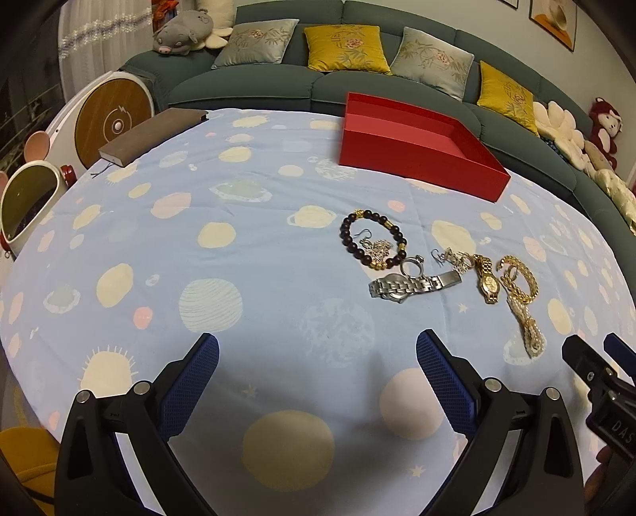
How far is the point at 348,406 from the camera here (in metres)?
0.128

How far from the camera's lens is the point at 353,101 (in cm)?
40.3

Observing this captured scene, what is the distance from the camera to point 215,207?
0.224 metres

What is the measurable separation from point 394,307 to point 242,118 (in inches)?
16.98

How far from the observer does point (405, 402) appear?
0.130m

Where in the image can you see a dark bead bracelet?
(372, 242)

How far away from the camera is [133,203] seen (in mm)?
225

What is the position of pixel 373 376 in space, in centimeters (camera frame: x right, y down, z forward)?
(3.3, 6.8, 14.1)

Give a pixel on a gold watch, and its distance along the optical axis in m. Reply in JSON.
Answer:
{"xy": [488, 280], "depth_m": 0.187}

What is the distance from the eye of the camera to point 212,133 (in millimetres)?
345

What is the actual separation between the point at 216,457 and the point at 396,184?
0.310 meters

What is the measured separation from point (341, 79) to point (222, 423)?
42.69 inches

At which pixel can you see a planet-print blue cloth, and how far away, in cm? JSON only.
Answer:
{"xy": [239, 246], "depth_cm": 19.6}

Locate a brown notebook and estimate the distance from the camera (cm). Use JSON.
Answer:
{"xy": [153, 133], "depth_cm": 32.5}

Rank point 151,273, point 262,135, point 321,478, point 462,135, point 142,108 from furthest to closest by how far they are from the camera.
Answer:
point 142,108, point 462,135, point 262,135, point 151,273, point 321,478

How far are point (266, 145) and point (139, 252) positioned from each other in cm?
22.4

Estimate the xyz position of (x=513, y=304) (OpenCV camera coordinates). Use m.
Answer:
(0.183, 0.035, 0.177)

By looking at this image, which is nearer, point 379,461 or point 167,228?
point 379,461

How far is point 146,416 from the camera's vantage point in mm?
50

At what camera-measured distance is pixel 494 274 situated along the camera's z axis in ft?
0.659

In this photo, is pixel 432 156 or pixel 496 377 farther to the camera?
pixel 432 156

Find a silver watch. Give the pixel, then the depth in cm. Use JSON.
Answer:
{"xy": [412, 284], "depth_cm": 18.1}
